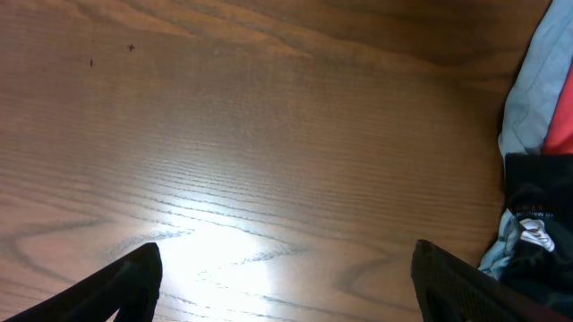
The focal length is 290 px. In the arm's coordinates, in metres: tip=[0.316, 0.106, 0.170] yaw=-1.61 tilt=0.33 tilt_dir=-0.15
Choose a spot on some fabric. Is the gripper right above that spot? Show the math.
Fabric: at (534, 94)
Going straight down, the gripper lands at: (277, 177)
Gap right in the picture: about 0.234 m
Gap up in the picture: about 0.079 m
Picture right, in the arm's axes = (cos(yaw), sin(yaw)) = (cos(-1.61), sin(-1.61)) = (-0.039, -0.999)
Picture up, in the arm's axes = (-sin(yaw), cos(yaw)) = (0.999, -0.039)
Move = gap right * picture right + gap up * picture up = 0.234 * (-0.039, -0.999) + 0.079 * (0.999, -0.039) = (0.070, -0.237) m
New position = tip + move = (0.316, 0.106) + (0.070, -0.237) = (0.386, -0.131) m
Length of the move = sqrt(0.070^2 + (-0.237)^2) = 0.247 m
Lined up (within 0.02 m)? 0.247 >= 0.02, so no
